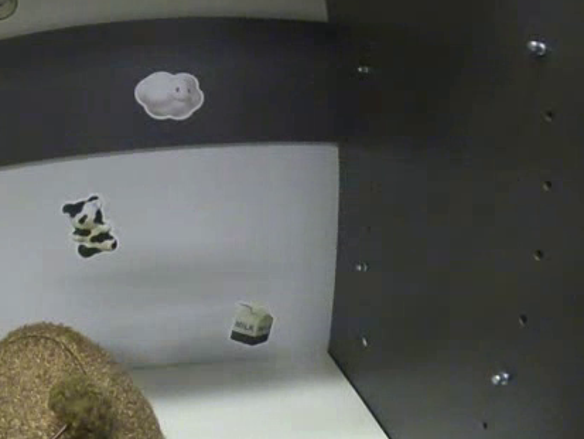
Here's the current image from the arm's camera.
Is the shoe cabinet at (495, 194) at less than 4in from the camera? No
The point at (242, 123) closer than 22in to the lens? Yes
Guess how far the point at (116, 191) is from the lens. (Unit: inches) 13in
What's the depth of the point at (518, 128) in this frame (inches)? 7in
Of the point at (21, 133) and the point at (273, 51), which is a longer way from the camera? The point at (273, 51)
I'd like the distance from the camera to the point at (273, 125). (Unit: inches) 14in
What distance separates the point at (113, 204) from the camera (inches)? 13in
